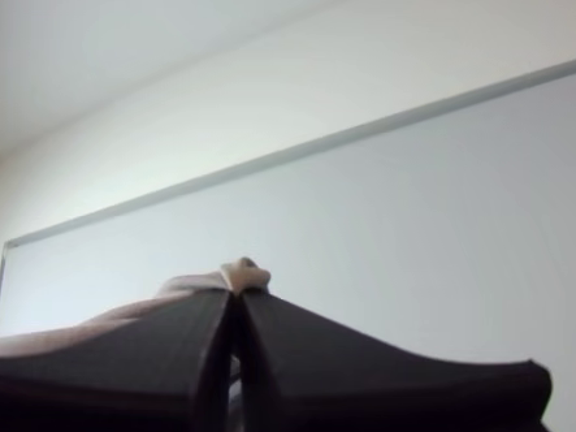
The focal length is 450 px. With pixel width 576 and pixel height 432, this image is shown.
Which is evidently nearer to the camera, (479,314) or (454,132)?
(479,314)

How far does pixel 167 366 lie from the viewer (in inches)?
2.05

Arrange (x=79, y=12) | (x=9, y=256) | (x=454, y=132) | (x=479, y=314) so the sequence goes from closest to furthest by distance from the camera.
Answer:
(x=479, y=314) → (x=454, y=132) → (x=79, y=12) → (x=9, y=256)

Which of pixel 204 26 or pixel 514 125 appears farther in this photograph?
pixel 204 26

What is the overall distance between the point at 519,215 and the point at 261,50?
744 millimetres

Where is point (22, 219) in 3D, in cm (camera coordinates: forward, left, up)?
(127.3, 85.7, -2.4)

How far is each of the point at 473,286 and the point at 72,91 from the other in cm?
123.7

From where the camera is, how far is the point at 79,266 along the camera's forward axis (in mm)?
1084

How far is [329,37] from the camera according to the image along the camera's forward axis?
1.02m

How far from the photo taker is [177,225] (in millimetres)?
998

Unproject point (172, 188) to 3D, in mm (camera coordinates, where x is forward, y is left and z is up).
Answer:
(1029, 272, 65)

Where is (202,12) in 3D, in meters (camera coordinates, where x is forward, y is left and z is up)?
(1.053, 0.214, 0.525)

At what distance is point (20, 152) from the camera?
1.44 m

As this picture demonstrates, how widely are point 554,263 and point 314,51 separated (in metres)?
0.71

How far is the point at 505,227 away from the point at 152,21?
0.97 m

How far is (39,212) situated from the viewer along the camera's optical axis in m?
1.24

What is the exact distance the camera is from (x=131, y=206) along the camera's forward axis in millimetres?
1081

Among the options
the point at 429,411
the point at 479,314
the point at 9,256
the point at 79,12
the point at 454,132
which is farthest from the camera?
the point at 9,256

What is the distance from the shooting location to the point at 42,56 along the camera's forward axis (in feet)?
3.66

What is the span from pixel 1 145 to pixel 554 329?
1.78m

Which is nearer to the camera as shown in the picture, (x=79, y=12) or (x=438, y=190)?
(x=438, y=190)

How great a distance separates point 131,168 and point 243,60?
41.2cm

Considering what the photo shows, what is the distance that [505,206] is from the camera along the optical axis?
0.73 meters
